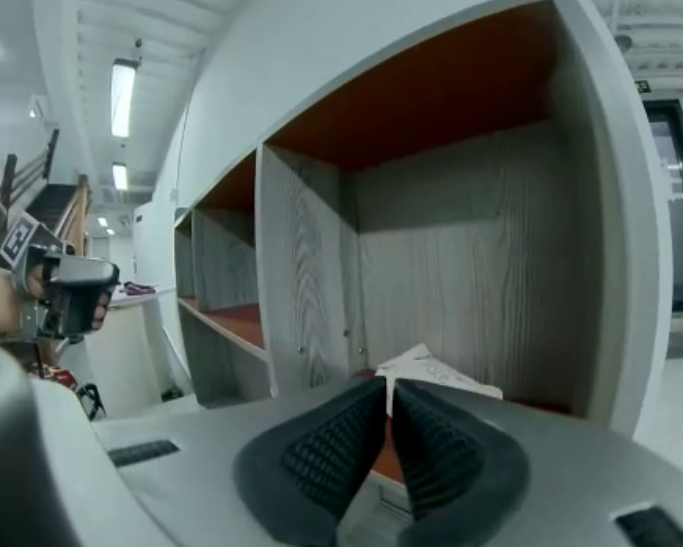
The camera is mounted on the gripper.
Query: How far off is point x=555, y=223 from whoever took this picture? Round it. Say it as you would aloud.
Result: fourteen centimetres
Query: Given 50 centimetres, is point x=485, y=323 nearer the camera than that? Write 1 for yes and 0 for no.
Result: 1
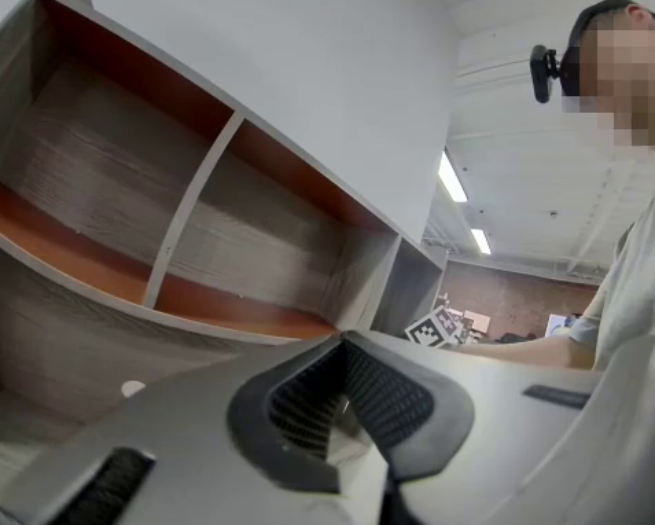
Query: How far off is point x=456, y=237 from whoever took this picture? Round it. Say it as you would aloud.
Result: four hundred thirty centimetres
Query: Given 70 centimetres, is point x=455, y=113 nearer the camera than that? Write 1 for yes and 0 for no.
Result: 0
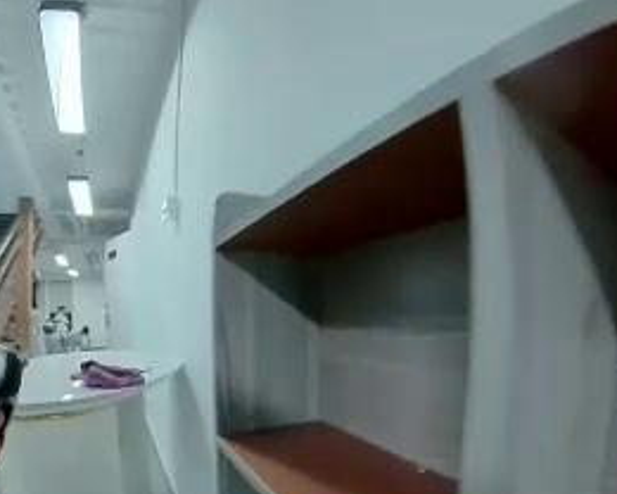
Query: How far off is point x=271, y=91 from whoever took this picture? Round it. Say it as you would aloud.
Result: sixty centimetres
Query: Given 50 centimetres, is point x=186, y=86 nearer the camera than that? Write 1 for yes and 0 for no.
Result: 0
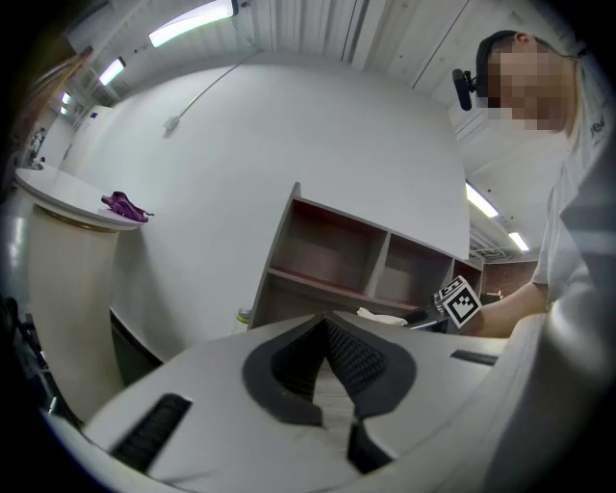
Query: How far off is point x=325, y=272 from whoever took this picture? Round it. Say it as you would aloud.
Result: fifty centimetres
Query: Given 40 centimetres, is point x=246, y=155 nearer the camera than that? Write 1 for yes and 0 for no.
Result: 0
